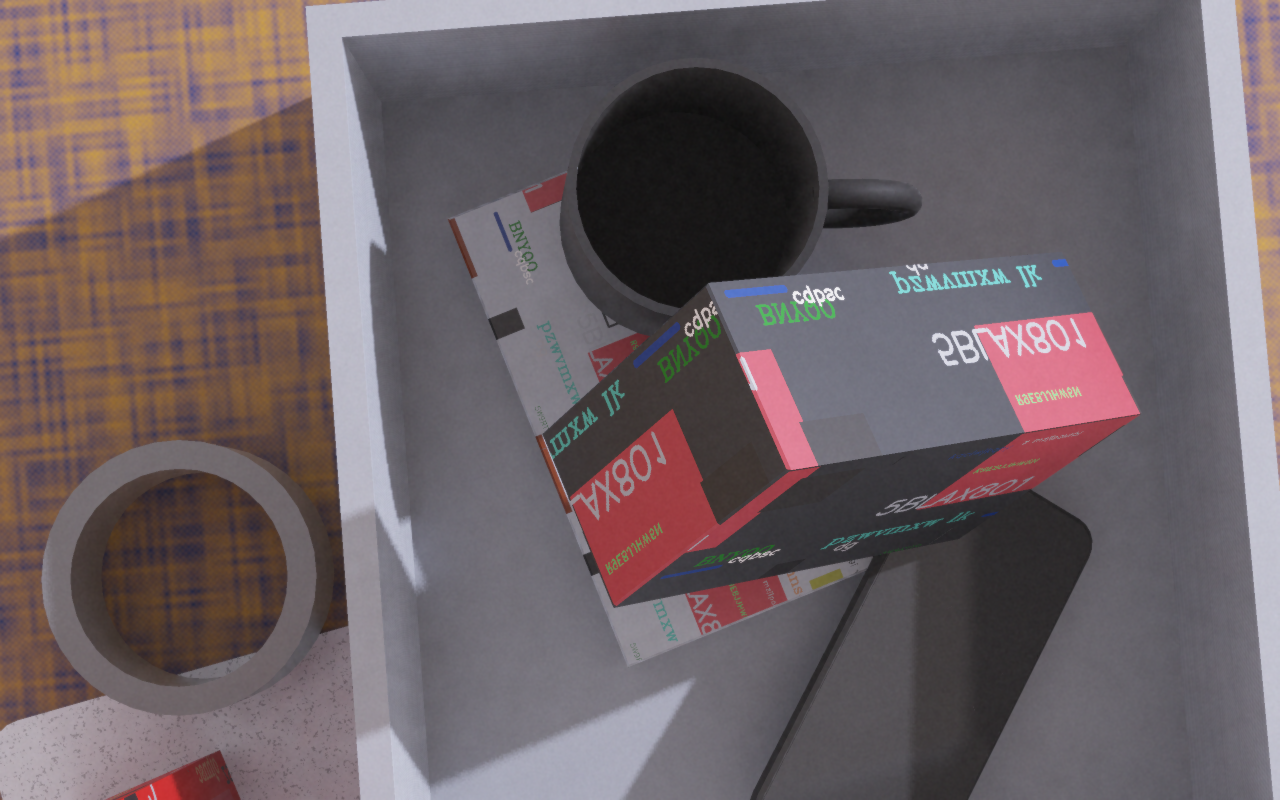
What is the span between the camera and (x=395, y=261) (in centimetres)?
88.9

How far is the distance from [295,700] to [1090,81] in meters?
0.373

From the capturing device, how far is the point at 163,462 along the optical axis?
840 mm

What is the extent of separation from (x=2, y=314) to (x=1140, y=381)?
423 mm

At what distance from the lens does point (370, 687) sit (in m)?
0.764

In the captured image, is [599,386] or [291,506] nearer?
[599,386]

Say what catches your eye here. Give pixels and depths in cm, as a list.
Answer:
- box (833, 420): 68.7 cm

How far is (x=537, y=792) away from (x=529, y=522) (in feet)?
0.324

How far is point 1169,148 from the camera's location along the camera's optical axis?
0.836 m

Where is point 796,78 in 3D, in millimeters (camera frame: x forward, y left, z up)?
(893, -58, 120)

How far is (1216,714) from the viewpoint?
0.831 metres

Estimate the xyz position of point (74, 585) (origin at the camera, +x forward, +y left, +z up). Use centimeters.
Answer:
(84.3, 19.9, -6.5)

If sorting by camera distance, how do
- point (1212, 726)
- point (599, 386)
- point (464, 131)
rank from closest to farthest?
point (599, 386), point (1212, 726), point (464, 131)

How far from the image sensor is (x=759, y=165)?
2.784ft

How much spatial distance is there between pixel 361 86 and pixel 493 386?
127mm

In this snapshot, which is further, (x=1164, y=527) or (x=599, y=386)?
(x=1164, y=527)

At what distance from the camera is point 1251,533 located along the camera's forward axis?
766 mm

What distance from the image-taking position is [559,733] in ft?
2.886
